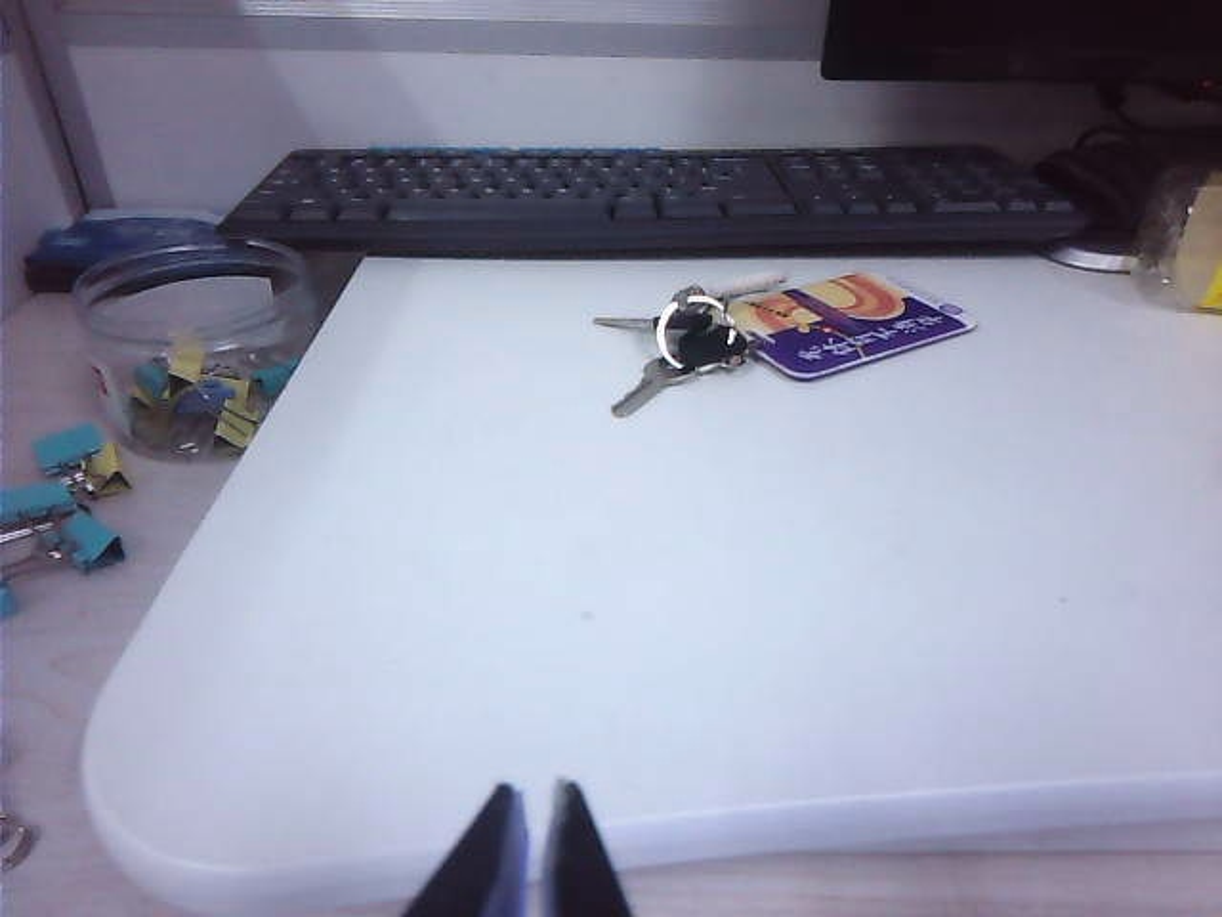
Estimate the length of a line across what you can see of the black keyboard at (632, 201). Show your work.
Real size ≈ 43.2 cm
Edge pixels: (241, 201), (1070, 201)
Apparent size = 1070 − 241 = 829 px
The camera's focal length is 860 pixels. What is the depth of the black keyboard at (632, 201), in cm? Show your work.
Depth = focal length × real size ÷ apparent size = 860 × 43.2 ÷ 829 = 44.8 cm
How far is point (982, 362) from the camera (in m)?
0.370
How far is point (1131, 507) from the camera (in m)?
0.287
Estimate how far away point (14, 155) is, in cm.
49.5
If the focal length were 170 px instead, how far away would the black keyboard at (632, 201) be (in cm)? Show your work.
Depth = focal length × real size ÷ apparent size = 170 × 43.2 ÷ 829 = 8.9 cm
